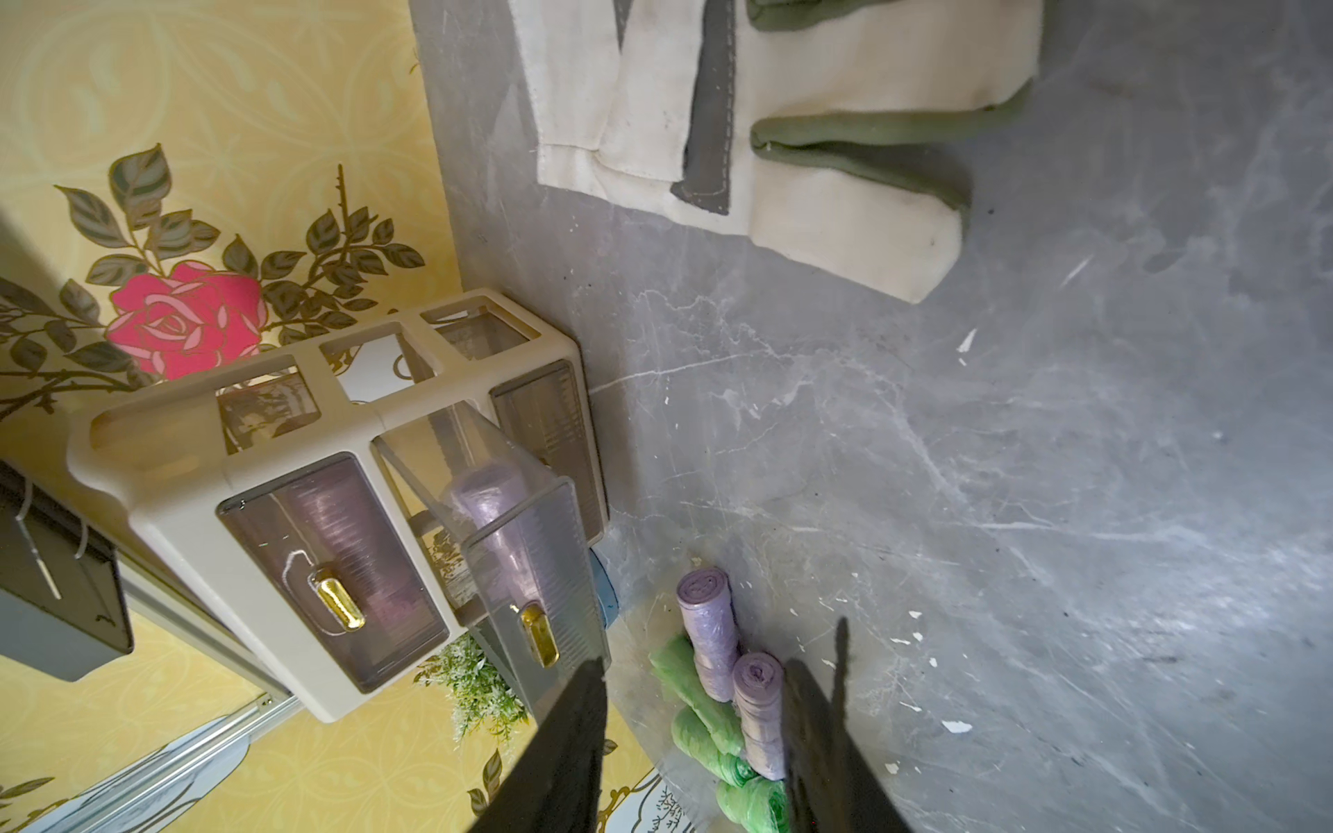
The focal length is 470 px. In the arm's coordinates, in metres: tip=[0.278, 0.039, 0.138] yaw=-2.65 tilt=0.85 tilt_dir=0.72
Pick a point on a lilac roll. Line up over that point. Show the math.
Lilac roll: at (700, 591)
Going straight down, the gripper lands at: (965, 412)
Gap right in the image ≈ -0.104 m
Gap up in the image ≈ -0.190 m
Image right, in the arm's axes = (cos(yaw), sin(yaw)) = (cos(-2.65), sin(-2.65)) = (-0.882, -0.472)
Image up, in the arm's axes = (-sin(yaw), cos(yaw)) = (0.472, -0.882)
Move = gap right × image right + gap up × image up = -0.104 × (-0.882, -0.472) + (-0.190) × (0.472, -0.882) = (0.002, 0.217) m
New position = tip + move = (0.278, 0.039) + (0.002, 0.217) = (0.280, 0.256) m
Distance to move = √(0.002² + 0.217²) = 0.217 m
Lined up before moving (within 0.02 m)? 0.217 ≥ 0.02, so no
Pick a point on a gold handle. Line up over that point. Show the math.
Gold handle: at (335, 597)
Going straight down, the gripper lands at: (965, 412)
Gap right in the image ≈ -0.254 m
Gap up in the image ≈ -0.176 m
Image right, in the arm's axes = (cos(yaw), sin(yaw)) = (cos(-2.65), sin(-2.65)) = (-0.882, -0.472)
Image up, in the arm's axes = (-sin(yaw), cos(yaw)) = (0.472, -0.882)
Move = gap right × image right + gap up × image up = -0.254 × (-0.882, -0.472) + (-0.176) × (0.472, -0.882) = (0.141, 0.275) m
New position = tip + move = (0.278, 0.039) + (0.141, 0.275) = (0.419, 0.314) m
Distance to move = √(0.141² + 0.275²) = 0.309 m
Lined up before moving (within 0.02 m)? 0.309 ≥ 0.02, so no
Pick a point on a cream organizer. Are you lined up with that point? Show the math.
Cream organizer: at (358, 481)
Going straight down, the gripper lands at: (965, 412)
Gap right in the image ≈ -0.263 m
Gap up in the image ≈ -0.110 m
Image right, in the arm's axes = (cos(yaw), sin(yaw)) = (cos(-2.65), sin(-2.65)) = (-0.882, -0.472)
Image up, in the arm's axes = (-sin(yaw), cos(yaw)) = (0.472, -0.882)
Move = gap right × image right + gap up × image up = -0.263 × (-0.882, -0.472) + (-0.110) × (0.472, -0.882) = (0.180, 0.221) m
New position = tip + move = (0.278, 0.039) + (0.180, 0.221) = (0.458, 0.260) m
Distance to move = √(0.180² + 0.221²) = 0.285 m
Lined up (within 0.02 m)? 0.285 ≥ 0.02, so no
